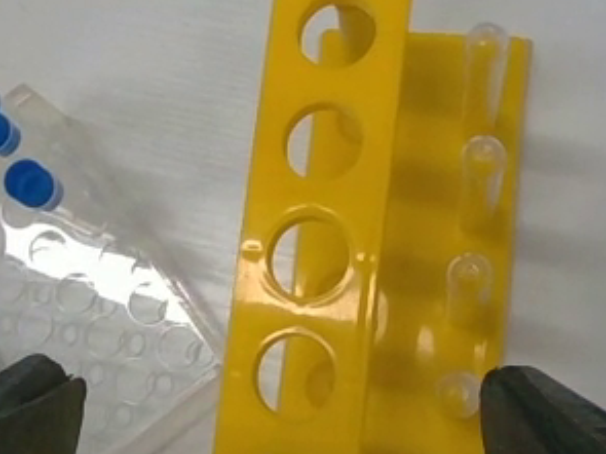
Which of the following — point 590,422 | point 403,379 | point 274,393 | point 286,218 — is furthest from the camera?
point 403,379

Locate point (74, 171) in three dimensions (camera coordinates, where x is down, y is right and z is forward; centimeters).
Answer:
(-2.1, -9.0, 34.9)

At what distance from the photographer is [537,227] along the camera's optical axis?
31.8 centimetres

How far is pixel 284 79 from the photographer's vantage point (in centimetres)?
24.7

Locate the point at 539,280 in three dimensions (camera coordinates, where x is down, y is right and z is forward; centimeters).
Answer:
(1.9, 8.3, 31.4)

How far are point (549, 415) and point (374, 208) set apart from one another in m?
0.126

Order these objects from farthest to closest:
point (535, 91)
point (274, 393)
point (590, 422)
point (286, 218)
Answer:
point (535, 91) > point (274, 393) > point (286, 218) > point (590, 422)

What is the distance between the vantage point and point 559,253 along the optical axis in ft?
1.032

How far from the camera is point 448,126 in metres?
0.316

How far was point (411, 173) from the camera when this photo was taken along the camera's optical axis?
0.315 m

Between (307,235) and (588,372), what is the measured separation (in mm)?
126

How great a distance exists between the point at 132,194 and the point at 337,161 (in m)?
0.127

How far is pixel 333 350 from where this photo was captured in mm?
228

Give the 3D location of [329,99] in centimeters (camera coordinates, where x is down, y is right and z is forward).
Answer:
(-3.4, 0.7, 24.3)

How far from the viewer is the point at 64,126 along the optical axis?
354mm

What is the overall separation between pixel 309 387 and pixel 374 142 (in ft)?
0.220

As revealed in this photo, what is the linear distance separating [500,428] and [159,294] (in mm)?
215

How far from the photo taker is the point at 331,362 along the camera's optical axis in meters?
0.232

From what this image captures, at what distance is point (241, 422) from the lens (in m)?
0.229

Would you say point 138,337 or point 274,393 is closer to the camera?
point 274,393

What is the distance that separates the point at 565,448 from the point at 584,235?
8.77 inches

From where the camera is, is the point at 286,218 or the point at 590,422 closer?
the point at 590,422
